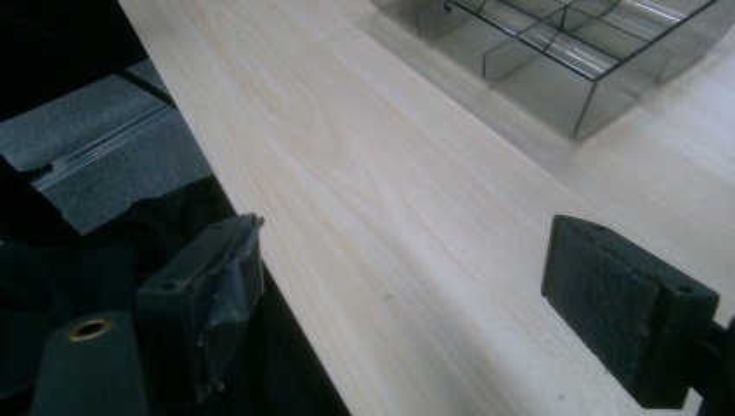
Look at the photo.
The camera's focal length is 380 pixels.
**Question:** Is the separation between the box at x=564, y=51 and the camera under 29 centimeters? True or false?
**Answer:** true

**Question:** what depth is pixel x=162, y=255 at
Give it in centimeters.
**Answer:** 29.9 centimeters

**Question:** what is distance of pixel x=378, y=68 to the camera
Give it in centimeters.
**Answer:** 24.4 centimeters

**Question:** Any idea how far pixel x=383, y=101 is from the box at x=564, y=51, in centimeters?
**Answer:** 11.1 centimeters

**Question:** What's the z-distance of pixel x=63, y=269 from the camera, in centimeters?
**Answer:** 27.6 centimeters

**Question:** Give the 3D distance separating pixel x=378, y=68 and pixel x=399, y=288. Give it in centimeters.
**Answer:** 14.9 centimeters

**Question:** Guess how far pixel x=484, y=229 is from the lens. Give it in centimeters.
**Answer:** 17.4 centimeters

**Question:** Give me the depth of pixel x=108, y=361. Give it in centimeters.
**Answer:** 5.5 centimeters

